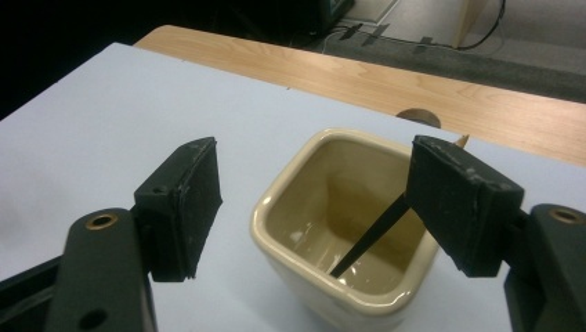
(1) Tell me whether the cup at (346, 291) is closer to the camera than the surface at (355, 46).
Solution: Yes.
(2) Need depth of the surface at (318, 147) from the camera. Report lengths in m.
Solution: 0.168 m.
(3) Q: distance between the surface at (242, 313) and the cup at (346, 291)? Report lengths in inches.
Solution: 5.0 in.
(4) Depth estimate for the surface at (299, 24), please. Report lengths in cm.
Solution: 154.2 cm.
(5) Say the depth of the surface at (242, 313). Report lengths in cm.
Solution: 21.6 cm.
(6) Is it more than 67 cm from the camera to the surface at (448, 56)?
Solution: Yes.
